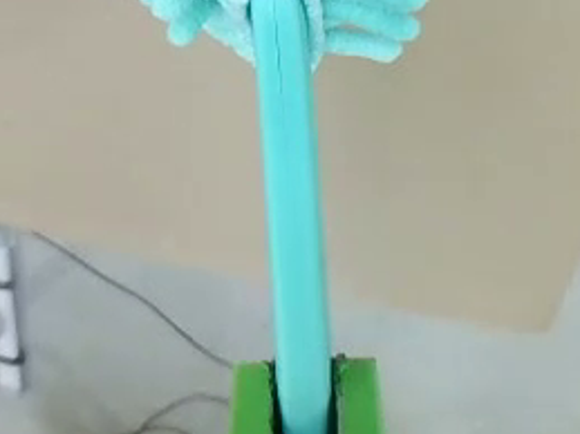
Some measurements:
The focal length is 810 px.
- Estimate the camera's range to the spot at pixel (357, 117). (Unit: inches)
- roughly 19.3in
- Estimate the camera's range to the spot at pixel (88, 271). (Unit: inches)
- roughly 67.7in
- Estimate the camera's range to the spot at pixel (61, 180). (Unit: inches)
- roughly 21.4in
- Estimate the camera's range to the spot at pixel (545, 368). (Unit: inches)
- roughly 64.5in
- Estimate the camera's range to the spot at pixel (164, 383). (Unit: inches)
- roughly 72.9in
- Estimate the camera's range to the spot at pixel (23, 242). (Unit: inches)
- roughly 67.5in
